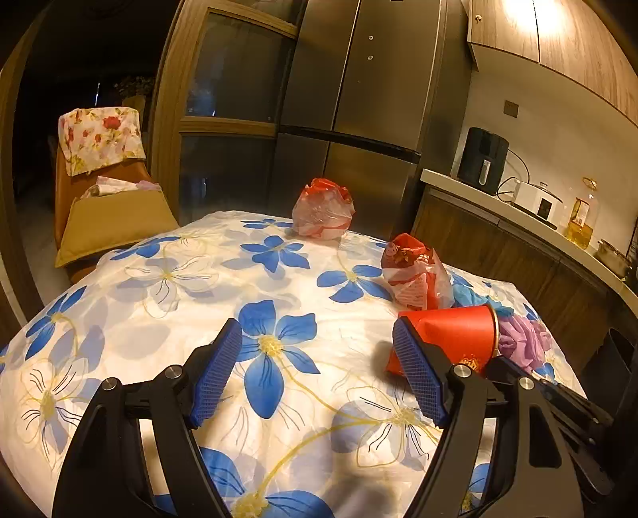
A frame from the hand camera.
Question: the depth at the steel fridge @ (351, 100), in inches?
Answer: That's 31.2 in.

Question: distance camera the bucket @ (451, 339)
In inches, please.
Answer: It's about 6.1 in away.

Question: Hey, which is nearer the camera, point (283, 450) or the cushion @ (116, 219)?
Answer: Point (283, 450) is nearer.

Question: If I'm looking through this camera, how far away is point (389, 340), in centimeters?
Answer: It's 22.6 cm away.

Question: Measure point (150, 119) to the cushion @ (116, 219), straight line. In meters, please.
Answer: The distance is about 0.488 m.

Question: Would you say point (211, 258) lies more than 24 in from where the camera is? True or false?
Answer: False

